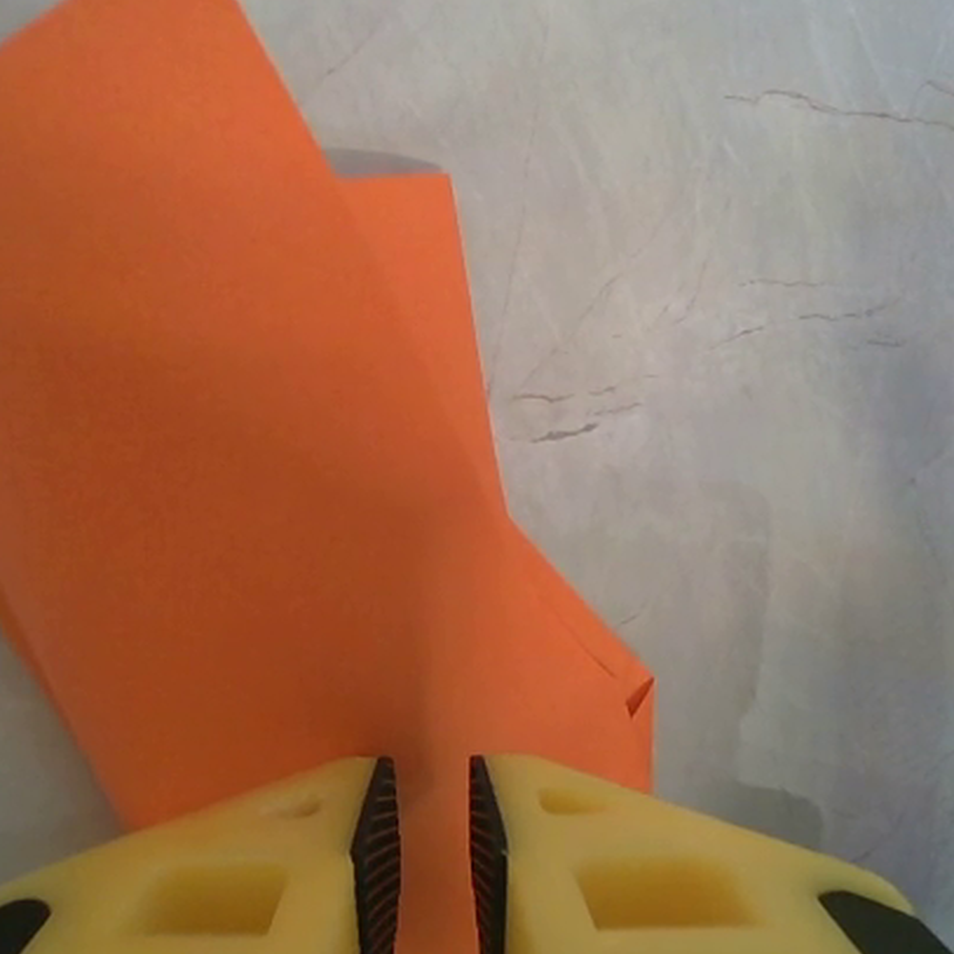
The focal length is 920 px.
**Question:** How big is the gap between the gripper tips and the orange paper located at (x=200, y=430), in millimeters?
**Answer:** The gap between the jaw tips and the orange paper located at (x=200, y=430) is about 44 mm.

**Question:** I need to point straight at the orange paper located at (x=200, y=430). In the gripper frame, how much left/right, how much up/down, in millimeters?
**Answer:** Aligning the claw with the orange paper located at (x=200, y=430) in the gripper's own frame takes 20 mm to the left and 38 mm up.

